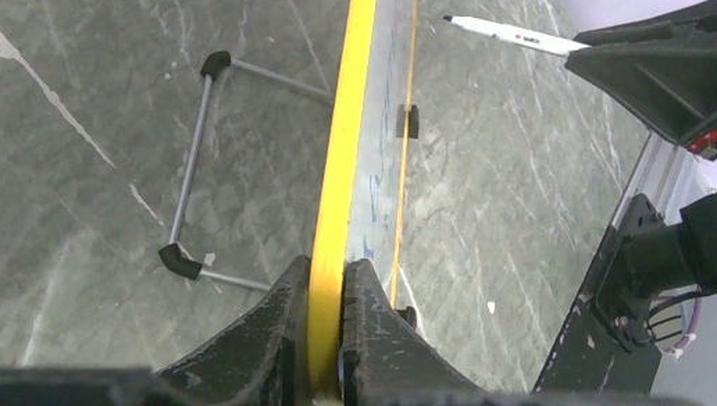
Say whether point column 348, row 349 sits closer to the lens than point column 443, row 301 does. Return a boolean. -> True
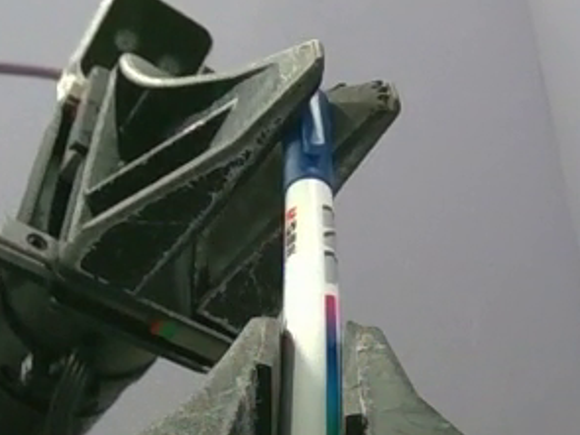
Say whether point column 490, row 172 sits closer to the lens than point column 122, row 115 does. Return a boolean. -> False
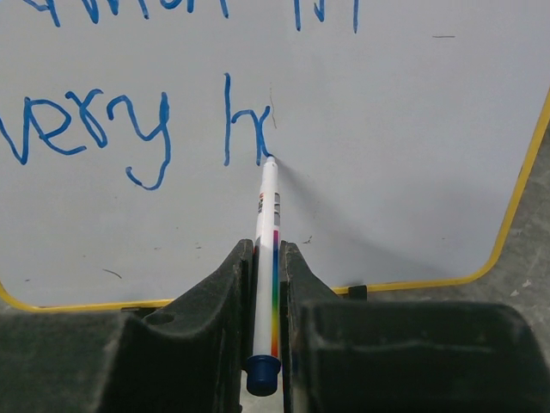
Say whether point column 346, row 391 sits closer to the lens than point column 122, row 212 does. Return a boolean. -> True
